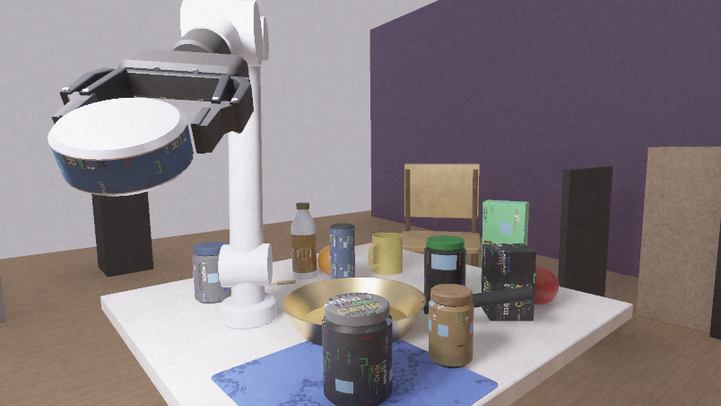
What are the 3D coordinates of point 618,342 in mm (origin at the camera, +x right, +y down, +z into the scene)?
(1246, 675, 2058)

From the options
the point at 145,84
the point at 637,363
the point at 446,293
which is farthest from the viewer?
the point at 637,363

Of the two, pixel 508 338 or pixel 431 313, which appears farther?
pixel 508 338

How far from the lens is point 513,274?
0.724 m

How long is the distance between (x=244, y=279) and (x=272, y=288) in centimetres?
21.5

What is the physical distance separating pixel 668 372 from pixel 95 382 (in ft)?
7.806

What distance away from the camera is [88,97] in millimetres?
339

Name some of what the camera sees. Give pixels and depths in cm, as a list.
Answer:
- jar [357, 350]: 47.5 cm
- can [122, 145]: 27.4 cm
- mug [386, 253]: 100.7 cm

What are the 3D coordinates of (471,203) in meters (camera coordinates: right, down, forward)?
(0.626, 0.004, 2.428)

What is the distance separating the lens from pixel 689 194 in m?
2.150

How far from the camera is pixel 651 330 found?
2.181 metres

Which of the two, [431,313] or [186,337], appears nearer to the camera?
[431,313]

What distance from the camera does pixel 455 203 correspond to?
244.9 cm

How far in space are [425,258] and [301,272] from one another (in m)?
0.312

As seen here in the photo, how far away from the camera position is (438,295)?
1.874ft

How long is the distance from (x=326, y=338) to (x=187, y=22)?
384mm

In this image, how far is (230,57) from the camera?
0.409m

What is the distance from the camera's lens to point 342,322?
478 mm
